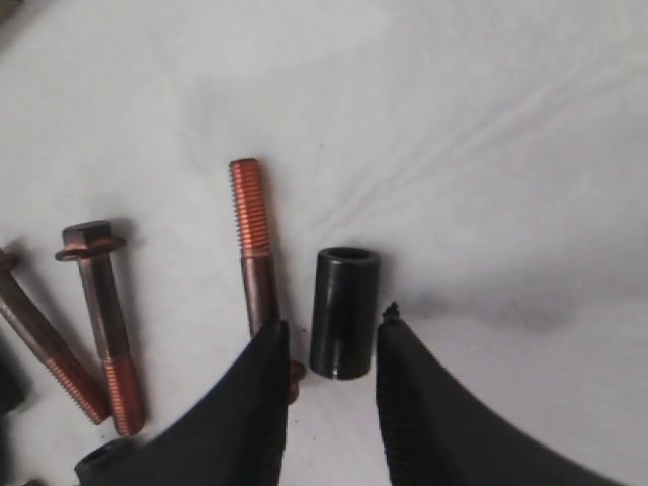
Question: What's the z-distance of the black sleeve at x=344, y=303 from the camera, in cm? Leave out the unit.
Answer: 13.7

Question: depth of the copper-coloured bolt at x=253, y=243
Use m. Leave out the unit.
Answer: 0.149

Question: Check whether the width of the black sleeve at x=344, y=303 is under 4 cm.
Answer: Yes.

